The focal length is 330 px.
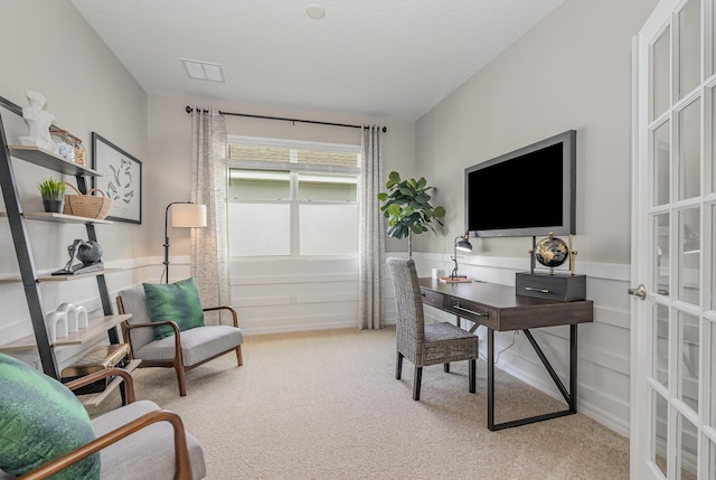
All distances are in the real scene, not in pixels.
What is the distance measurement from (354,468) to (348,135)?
12.0 feet

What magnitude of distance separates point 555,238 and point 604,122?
2.51ft

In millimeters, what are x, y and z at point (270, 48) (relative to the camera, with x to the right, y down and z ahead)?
(-756, -1648, 2852)

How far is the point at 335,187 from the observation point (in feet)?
14.4

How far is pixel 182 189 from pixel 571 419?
13.7 feet

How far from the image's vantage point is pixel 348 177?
443cm

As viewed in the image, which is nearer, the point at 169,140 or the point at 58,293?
the point at 58,293

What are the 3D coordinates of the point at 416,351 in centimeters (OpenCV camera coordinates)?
(41, 77, 228)

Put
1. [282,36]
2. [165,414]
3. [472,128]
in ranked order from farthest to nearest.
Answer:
[472,128], [282,36], [165,414]

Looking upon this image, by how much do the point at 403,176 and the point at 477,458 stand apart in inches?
137

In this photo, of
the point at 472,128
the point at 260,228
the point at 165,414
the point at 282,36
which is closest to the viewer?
the point at 165,414

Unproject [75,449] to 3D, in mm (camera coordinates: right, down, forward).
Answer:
(-834, 618, 978)

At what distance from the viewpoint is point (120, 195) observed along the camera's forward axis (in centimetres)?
304

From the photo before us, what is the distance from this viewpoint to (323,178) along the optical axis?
4.36 m

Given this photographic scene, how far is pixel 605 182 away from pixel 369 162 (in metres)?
2.74

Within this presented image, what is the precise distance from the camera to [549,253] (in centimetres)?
214

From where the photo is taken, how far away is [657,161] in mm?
1330

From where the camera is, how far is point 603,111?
2.05 meters

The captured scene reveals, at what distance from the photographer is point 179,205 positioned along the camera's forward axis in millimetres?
3406

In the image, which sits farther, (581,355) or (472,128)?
(472,128)

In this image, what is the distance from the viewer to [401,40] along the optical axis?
273cm

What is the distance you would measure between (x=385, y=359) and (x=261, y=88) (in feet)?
10.2

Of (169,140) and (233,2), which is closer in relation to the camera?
(233,2)
